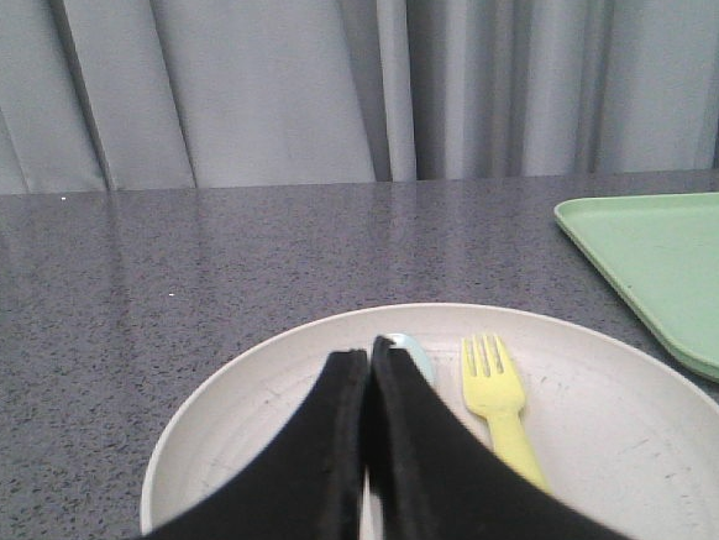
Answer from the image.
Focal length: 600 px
- Work out how far the yellow fork is from the camera's viewpoint.
- Approximately 26.0 centimeters
- What's the depth of the point at column 293, row 197 in this frame?
- Approximately 60.7 centimeters
- In this picture, how far from the camera is the point at column 232, row 518?
- Approximately 6.5 centimeters
